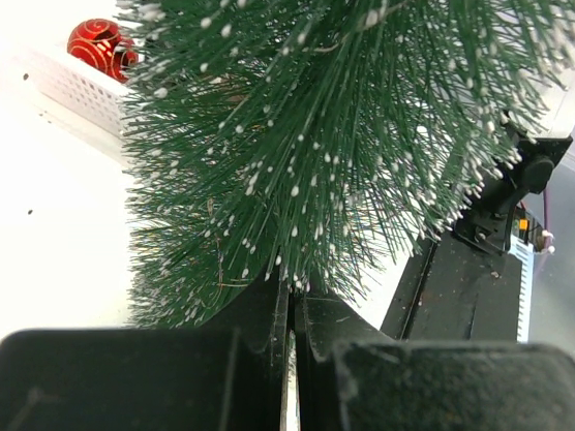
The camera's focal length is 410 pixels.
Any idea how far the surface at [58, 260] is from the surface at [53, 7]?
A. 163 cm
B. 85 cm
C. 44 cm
C
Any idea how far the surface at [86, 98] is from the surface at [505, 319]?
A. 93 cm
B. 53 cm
B
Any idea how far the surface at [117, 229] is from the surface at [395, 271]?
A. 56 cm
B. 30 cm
B
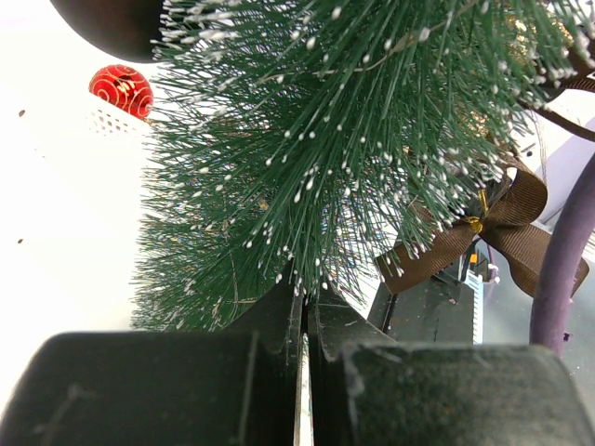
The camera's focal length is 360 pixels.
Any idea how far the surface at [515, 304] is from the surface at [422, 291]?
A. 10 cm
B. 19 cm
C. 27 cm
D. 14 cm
B
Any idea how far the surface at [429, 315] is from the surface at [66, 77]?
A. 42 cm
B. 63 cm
B
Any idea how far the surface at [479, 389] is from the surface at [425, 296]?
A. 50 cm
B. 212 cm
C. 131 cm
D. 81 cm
A
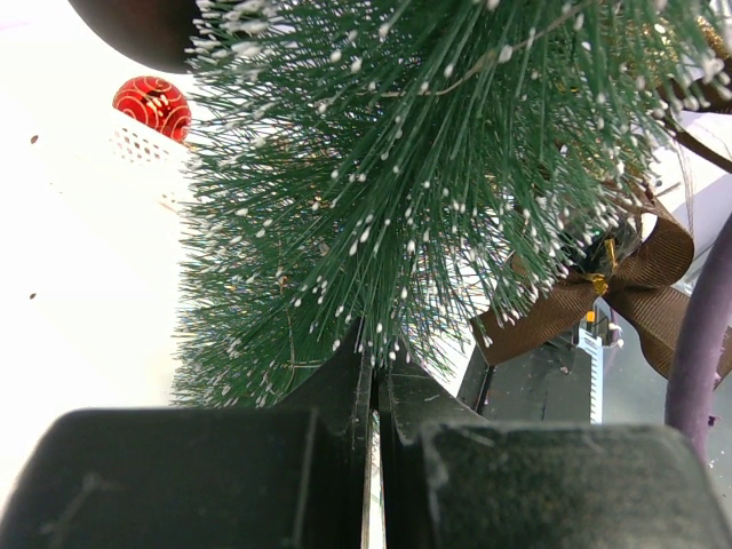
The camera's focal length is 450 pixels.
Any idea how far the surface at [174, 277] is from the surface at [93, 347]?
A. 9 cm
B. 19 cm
A
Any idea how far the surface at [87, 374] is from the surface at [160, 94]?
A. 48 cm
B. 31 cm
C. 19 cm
B
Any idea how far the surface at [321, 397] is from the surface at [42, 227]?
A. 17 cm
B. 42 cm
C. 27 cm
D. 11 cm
B
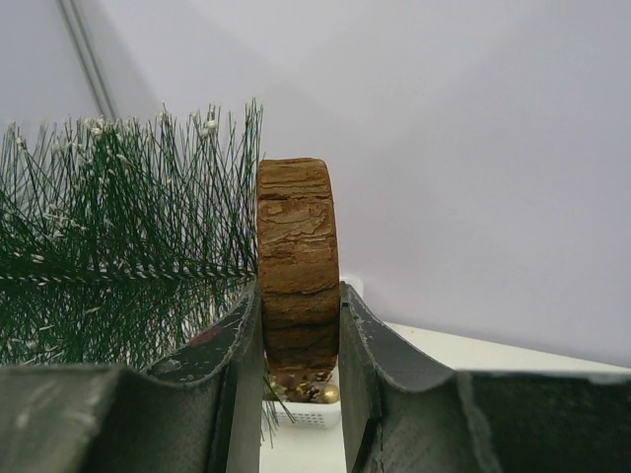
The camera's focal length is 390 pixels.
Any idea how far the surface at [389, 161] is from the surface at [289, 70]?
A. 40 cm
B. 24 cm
B
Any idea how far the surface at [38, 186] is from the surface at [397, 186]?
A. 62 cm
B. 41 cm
A
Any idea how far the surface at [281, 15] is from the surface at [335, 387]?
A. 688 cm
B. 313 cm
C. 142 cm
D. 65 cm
D
